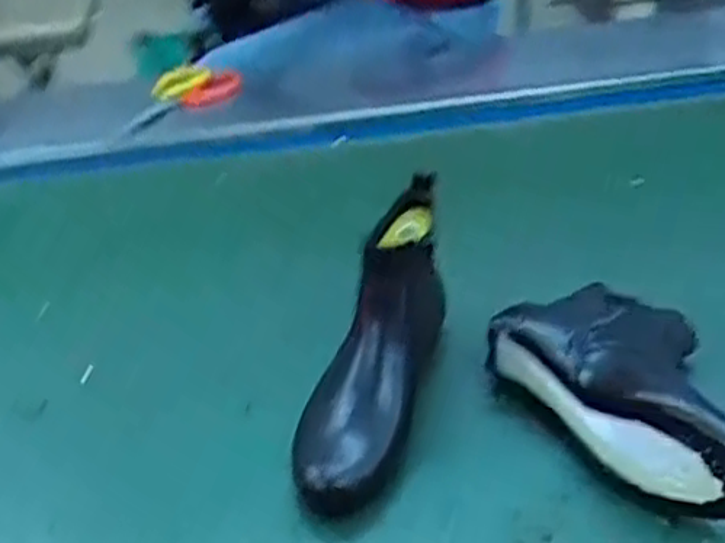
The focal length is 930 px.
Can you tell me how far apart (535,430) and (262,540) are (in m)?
0.223

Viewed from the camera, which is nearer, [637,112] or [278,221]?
[278,221]

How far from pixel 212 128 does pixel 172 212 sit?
21.2 cm

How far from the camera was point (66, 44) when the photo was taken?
213.1cm

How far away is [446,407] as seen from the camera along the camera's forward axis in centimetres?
74.0

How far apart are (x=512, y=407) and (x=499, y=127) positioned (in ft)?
1.896

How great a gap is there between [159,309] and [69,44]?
1.292m

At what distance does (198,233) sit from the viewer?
1082 millimetres

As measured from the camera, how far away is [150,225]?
1.109 meters

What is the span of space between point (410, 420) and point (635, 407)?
176 millimetres

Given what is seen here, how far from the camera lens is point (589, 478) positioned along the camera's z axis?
2.227ft

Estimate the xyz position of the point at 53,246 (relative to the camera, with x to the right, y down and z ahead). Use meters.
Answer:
(-0.373, -0.031, 1.134)

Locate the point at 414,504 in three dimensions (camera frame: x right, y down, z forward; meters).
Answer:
(0.038, 0.169, 0.674)

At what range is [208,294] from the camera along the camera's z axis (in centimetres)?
105.3

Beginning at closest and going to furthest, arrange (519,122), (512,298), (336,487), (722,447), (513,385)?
(722,447), (336,487), (513,385), (519,122), (512,298)

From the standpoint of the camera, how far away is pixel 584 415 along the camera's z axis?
0.690 metres

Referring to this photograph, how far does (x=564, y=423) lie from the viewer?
0.714 m

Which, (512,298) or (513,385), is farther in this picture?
(512,298)

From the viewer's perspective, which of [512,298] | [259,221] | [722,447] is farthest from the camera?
[512,298]

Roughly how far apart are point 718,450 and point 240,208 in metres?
0.631

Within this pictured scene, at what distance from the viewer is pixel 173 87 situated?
1251mm

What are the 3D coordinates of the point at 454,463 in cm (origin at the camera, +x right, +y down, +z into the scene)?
(6.9, 14.6, 70.2)

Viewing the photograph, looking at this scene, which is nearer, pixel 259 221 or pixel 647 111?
pixel 259 221
